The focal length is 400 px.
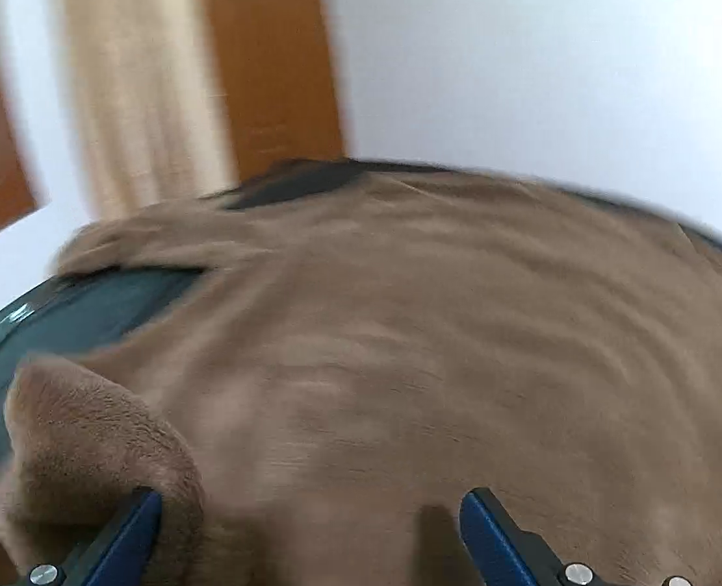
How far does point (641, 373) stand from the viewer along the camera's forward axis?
0.174m

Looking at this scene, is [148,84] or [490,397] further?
[148,84]

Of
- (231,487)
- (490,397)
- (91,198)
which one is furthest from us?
(91,198)

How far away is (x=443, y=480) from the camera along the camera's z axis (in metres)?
0.131

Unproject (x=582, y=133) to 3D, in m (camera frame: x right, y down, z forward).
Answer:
(0.912, -0.703, 1.392)

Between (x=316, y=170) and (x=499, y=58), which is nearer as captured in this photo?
(x=316, y=170)

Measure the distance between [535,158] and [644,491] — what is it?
1717 millimetres

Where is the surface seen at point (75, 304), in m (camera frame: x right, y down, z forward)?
(-0.251, -0.002, 0.293)

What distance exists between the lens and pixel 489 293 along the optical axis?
24.1 cm

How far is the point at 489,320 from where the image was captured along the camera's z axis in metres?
0.216

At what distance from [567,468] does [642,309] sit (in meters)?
0.156

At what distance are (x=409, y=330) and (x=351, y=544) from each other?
12.1cm

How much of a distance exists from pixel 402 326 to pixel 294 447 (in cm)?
9.5

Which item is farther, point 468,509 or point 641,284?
point 641,284

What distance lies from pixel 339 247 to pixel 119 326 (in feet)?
0.571

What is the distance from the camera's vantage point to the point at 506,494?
0.123 metres

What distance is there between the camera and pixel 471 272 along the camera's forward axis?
0.265 m

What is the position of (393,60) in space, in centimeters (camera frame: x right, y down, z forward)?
(17.7, -110.5, 165.6)

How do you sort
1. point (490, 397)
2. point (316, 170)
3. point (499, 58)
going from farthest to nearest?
point (499, 58)
point (316, 170)
point (490, 397)

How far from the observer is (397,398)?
169 mm

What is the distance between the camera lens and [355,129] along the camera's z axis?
76.33 inches

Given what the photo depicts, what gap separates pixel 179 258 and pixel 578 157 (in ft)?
5.423

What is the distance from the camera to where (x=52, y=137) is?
801 millimetres
